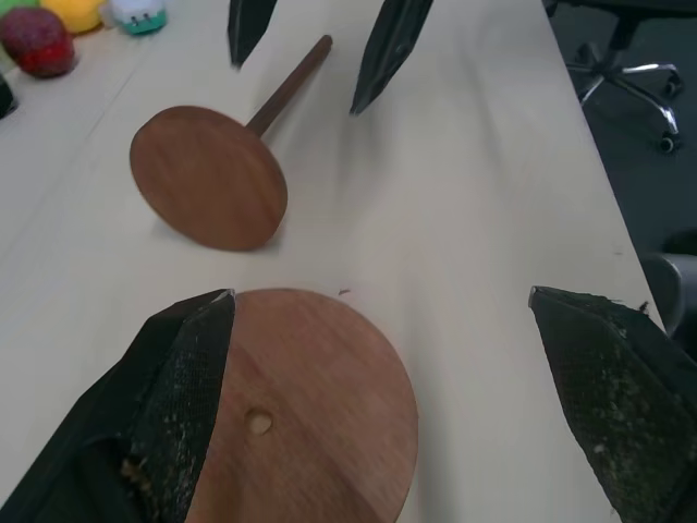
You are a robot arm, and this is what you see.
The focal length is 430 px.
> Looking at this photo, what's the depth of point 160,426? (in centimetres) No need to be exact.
6 cm.
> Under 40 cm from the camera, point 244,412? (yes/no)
Yes.
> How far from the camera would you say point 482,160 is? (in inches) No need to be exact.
12 in.
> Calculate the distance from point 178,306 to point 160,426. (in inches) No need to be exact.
1 in.
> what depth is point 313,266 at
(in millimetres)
255 mm.
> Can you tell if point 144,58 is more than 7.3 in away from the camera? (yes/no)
Yes.
